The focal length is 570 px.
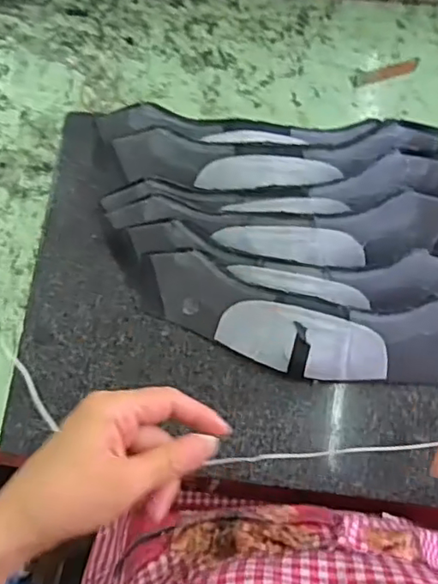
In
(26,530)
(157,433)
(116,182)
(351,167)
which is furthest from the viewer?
(116,182)

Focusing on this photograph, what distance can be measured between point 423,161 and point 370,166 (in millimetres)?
49

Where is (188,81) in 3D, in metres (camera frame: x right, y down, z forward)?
(-0.033, -0.227, 0.625)

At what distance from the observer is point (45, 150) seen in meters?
0.624

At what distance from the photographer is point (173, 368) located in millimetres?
526

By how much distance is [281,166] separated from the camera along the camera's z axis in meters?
0.502

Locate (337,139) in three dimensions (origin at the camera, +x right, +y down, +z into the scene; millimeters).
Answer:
(107, -138, 515)

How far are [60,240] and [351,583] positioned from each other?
0.411 m

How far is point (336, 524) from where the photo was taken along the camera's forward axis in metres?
0.409

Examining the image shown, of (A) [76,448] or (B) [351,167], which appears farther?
(B) [351,167]

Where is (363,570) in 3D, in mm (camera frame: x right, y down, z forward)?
(73, 141, 285)

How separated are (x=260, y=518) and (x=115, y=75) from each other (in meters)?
0.479

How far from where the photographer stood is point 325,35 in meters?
0.624

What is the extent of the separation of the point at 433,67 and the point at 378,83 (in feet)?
0.203

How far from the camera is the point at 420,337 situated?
486 millimetres

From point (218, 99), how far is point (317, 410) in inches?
13.44

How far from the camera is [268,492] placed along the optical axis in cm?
59.2

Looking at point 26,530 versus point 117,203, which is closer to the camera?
point 26,530

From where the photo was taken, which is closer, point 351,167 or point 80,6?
point 351,167

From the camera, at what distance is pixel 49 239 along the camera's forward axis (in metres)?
0.567

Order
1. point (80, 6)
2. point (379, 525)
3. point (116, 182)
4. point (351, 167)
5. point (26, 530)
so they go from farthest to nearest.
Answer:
point (80, 6), point (116, 182), point (351, 167), point (379, 525), point (26, 530)

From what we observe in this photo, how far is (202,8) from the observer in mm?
648

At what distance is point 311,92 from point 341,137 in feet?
0.388
